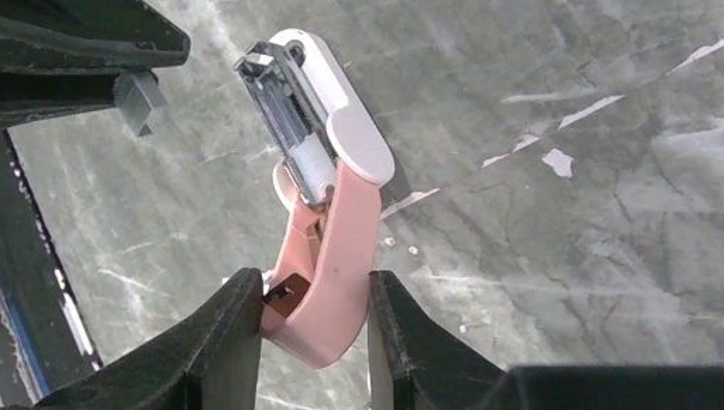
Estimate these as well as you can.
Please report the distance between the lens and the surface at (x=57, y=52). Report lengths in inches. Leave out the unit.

5.4

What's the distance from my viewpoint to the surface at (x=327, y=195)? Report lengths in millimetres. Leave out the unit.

172

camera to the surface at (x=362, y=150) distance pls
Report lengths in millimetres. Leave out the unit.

179

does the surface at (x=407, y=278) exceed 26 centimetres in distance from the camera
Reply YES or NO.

NO

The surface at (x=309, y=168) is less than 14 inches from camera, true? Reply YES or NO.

YES

